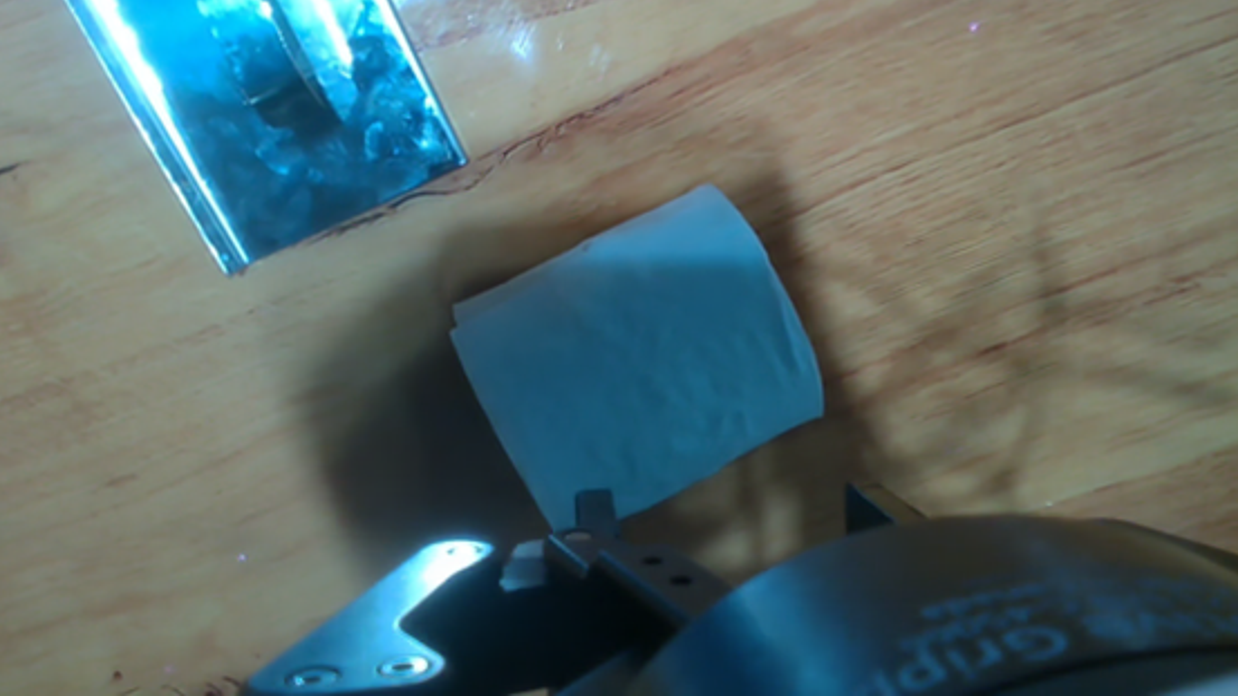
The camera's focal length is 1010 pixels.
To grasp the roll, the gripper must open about 10.7 cm.
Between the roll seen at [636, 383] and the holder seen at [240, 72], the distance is 18.6 cm.
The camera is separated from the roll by 33.6 cm.
